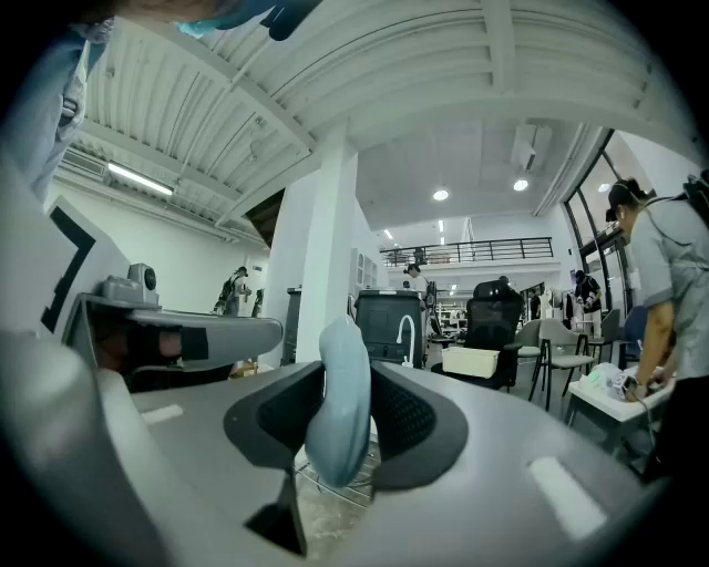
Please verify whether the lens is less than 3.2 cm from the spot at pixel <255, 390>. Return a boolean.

False

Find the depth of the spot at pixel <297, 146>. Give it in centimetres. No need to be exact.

Somewhere near 135 cm.

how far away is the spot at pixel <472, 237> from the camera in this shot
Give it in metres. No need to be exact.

Depth: 5.13 m.

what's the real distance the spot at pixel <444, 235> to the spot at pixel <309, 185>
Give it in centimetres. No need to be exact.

Best guess: 557 cm.

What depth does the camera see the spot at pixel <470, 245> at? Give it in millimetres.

The depth is 5191 mm.

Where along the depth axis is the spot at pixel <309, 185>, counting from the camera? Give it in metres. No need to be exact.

Maybe 1.97 m.

